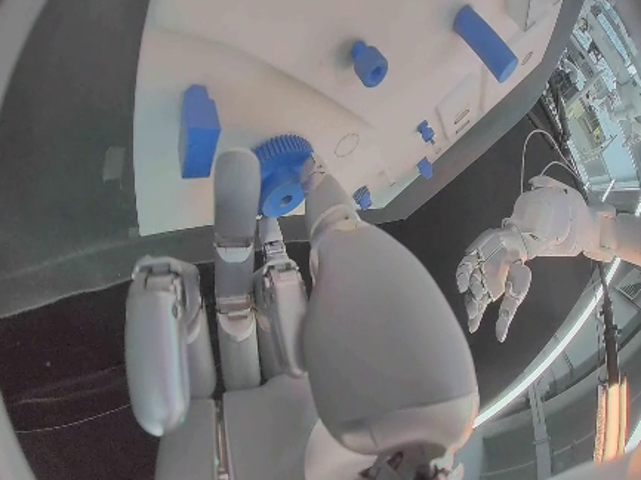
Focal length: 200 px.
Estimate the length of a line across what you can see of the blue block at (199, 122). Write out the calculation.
Real size ≈ 3.0 cm
Edge pixels: (199, 86), (199, 177)
Size in the image = 177 − 86 = 91 px
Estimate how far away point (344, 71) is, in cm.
8.0
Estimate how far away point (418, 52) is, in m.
0.084
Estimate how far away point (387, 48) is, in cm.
7.6
